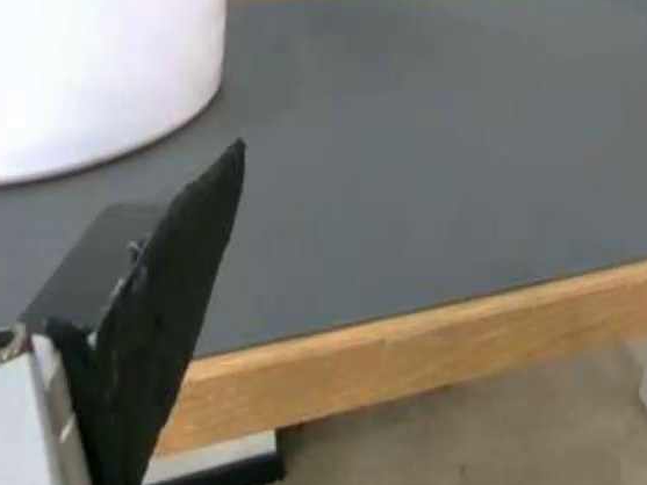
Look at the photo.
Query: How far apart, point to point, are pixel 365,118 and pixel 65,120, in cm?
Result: Around 15.3 centimeters.
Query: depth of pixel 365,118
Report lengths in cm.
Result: Around 33.3 centimeters.
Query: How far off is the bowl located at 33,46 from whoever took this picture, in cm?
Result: Around 25.4 centimeters.
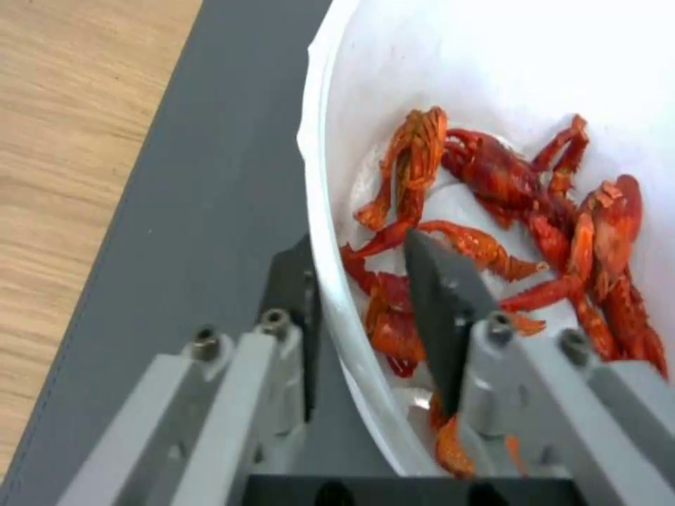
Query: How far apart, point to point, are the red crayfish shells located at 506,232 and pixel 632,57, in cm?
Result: Around 9.7 centimeters.
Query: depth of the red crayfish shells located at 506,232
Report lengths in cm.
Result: Around 20.6 centimeters.
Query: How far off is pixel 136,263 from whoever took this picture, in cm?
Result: Around 18.0 centimeters.
